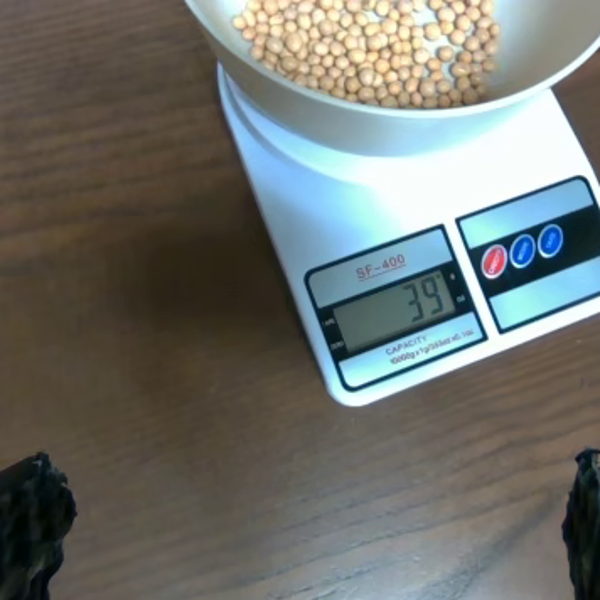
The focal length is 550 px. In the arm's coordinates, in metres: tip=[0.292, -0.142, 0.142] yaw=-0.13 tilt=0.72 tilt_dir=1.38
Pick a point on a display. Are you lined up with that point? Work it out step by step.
Display: pixel (410, 304)
Going straight down, the gripper lands at: (301, 470)
Offset right in the picture ≈ 0.045 m
Offset up in the picture ≈ 0.070 m
Picture right, in the arm's axes = (cos(yaw), sin(yaw)) = (cos(-0.13), sin(-0.13)) = (0.992, -0.130)
Picture up, in the arm's axes = (-sin(yaw), cos(yaw)) = (0.130, 0.992)
Move = offset right × picture right + offset up × picture up = 0.045 × (0.992, -0.130) + 0.070 × (0.130, 0.992) = (0.054, 0.064) m
Goal = tip + move = (0.292, -0.142) + (0.054, 0.064) = (0.346, -0.078) m
Distance to move = √(0.054² + 0.064²) = 0.084 m
Lined up (within 0.02 m)? 0.084 ≥ 0.02, so no
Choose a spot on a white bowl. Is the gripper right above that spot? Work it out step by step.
White bowl: pixel (557, 31)
Going straight down, the gripper lands at: (301, 470)
Offset right in the picture ≈ 0.095 m
Offset up in the picture ≈ 0.168 m
Picture right, in the arm's axes = (cos(yaw), sin(yaw)) = (cos(-0.13), sin(-0.13)) = (0.992, -0.130)
Picture up, in the arm's axes = (-sin(yaw), cos(yaw)) = (0.130, 0.992)
Move = offset right × picture right + offset up × picture up = 0.095 × (0.992, -0.130) + 0.168 × (0.130, 0.992) = (0.116, 0.154) m
Goal = tip + move = (0.292, -0.142) + (0.116, 0.154) = (0.408, 0.012) m
Distance to move = √(0.116² + 0.154²) = 0.193 m
Lined up (within 0.02 m)? 0.193 ≥ 0.02, so no
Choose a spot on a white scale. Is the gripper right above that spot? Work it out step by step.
White scale: pixel (450, 250)
Going straight down, the gripper lands at: (301, 470)
Offset right in the picture ≈ 0.064 m
Offset up in the picture ≈ 0.095 m
Picture right, in the arm's axes = (cos(yaw), sin(yaw)) = (cos(-0.13), sin(-0.13)) = (0.992, -0.130)
Picture up, in the arm's axes = (-sin(yaw), cos(yaw)) = (0.130, 0.992)
Move = offset right × picture right + offset up × picture up = 0.064 × (0.992, -0.130) + 0.095 × (0.130, 0.992) = (0.076, 0.086) m
Goal = tip + move = (0.292, -0.142) + (0.076, 0.086) = (0.368, -0.056) m
Distance to move = √(0.076² + 0.086²) = 0.115 m
Lined up (within 0.02 m)? 0.115 ≥ 0.02, so no
